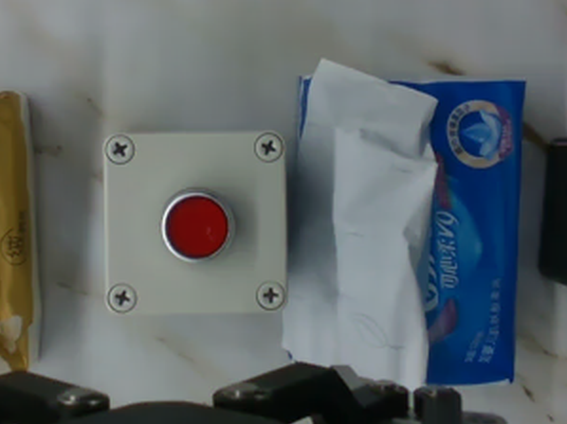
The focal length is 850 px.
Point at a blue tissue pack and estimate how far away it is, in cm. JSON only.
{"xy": [467, 269], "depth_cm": 37.7}
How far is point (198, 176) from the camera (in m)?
0.34
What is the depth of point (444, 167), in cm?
37.4
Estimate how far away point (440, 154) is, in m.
0.37
